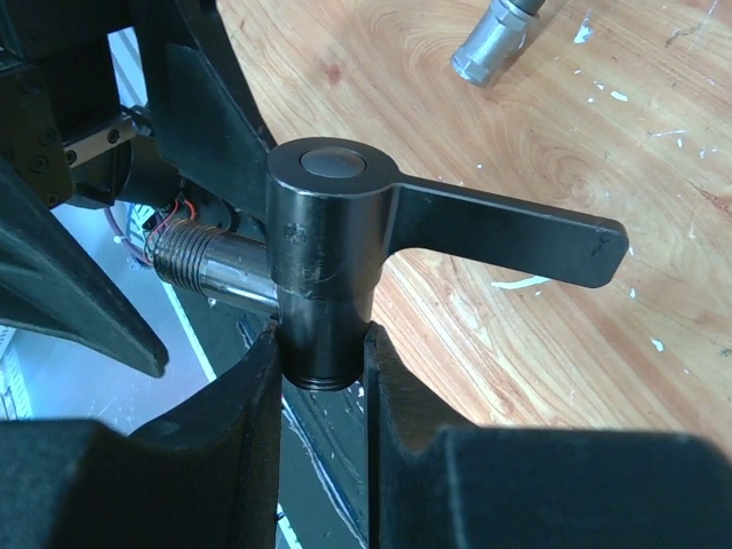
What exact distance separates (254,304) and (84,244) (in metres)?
0.545

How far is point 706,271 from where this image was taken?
0.227 meters

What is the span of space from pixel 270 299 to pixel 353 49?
0.285 meters

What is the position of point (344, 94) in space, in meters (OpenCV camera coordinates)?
(-0.016, -0.132, 0.358)

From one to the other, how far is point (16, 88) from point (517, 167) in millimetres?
236

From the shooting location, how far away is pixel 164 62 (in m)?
0.159

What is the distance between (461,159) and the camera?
0.988 feet

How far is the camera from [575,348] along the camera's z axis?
0.846 feet

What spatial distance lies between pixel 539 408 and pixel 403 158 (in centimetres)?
17.4

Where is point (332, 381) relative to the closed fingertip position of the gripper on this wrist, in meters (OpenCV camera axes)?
(0.002, 0.010, -0.017)

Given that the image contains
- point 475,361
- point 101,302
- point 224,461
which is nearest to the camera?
point 224,461

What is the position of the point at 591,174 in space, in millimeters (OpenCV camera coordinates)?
(117, -52, 258)

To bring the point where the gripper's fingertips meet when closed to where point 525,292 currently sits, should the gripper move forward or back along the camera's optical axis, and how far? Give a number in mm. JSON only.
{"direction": "forward", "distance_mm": 126}

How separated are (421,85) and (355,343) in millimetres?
242

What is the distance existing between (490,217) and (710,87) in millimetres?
195

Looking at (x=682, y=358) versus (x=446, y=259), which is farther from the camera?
(x=446, y=259)

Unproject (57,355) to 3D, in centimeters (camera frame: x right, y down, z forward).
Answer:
(-38.8, 10.2, 60.1)

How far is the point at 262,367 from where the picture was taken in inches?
4.14

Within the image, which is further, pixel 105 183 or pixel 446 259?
pixel 105 183

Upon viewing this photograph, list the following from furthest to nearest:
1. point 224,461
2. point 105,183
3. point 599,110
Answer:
point 105,183 > point 599,110 > point 224,461

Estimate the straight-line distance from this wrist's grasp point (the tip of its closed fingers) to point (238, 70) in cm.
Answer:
9.4

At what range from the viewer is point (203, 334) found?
431 millimetres

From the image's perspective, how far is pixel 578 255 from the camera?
0.106 m

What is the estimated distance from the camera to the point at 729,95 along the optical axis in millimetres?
226

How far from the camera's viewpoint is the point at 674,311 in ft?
0.767

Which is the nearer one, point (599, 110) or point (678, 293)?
point (678, 293)

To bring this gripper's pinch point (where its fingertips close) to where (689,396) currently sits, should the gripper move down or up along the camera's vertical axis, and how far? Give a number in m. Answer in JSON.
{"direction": "down", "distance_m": 0.037}
